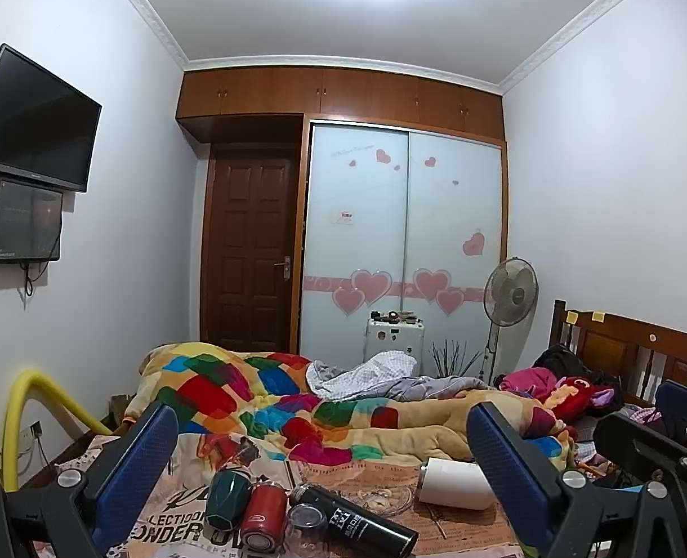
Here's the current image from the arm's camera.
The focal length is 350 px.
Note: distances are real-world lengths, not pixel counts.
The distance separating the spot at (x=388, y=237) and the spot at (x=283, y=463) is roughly 74 inches.
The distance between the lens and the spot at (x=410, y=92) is 91 inches.
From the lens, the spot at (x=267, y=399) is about 43 inches away.
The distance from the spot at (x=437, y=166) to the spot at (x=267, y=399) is 79 inches.
